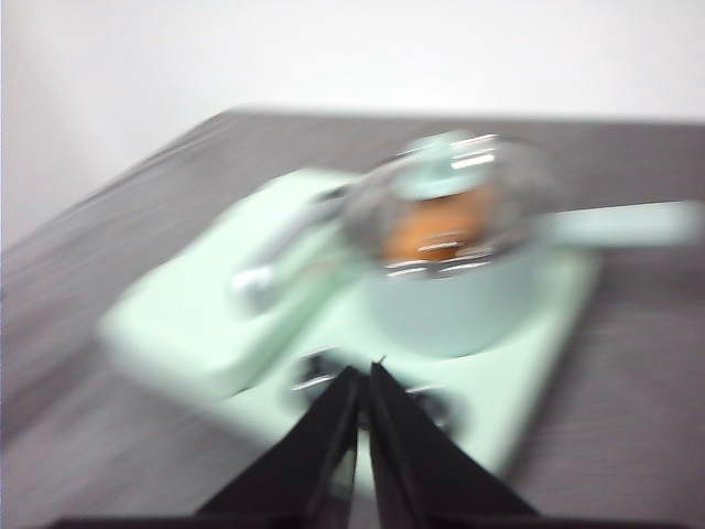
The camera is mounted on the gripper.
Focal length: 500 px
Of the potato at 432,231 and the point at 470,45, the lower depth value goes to the potato at 432,231.
